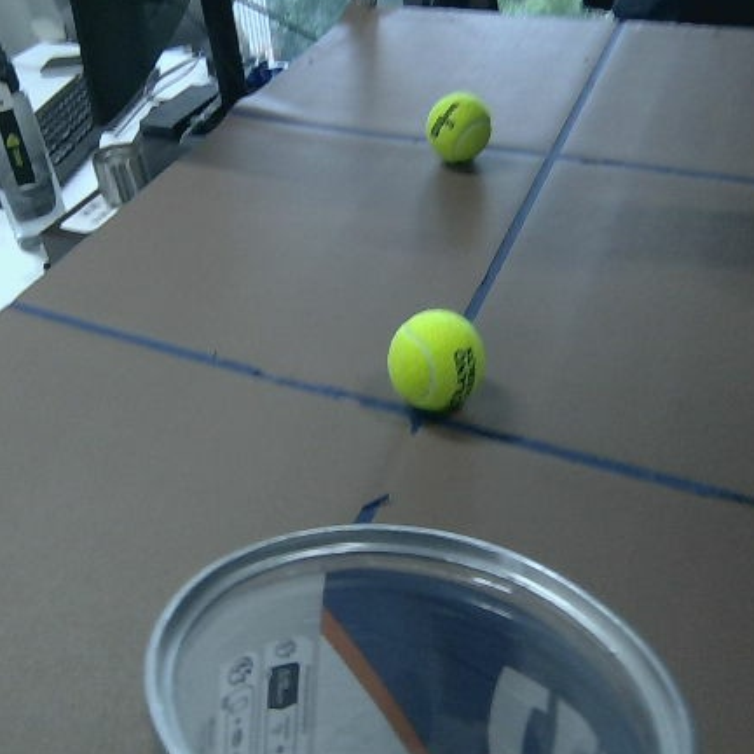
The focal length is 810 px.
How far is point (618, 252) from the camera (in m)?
0.718
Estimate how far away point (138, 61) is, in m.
1.014
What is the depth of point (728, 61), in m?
0.997
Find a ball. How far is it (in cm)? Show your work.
Position in the image: (433, 362)
Endpoints: (436, 309), (436, 411)
Span in pixels = 411 - 309 = 102 px
True span ≈ 7.2 cm
Distance from the camera = focal length * true span / span in pixels = 810 * 7.2 / 102 = 57.2 cm
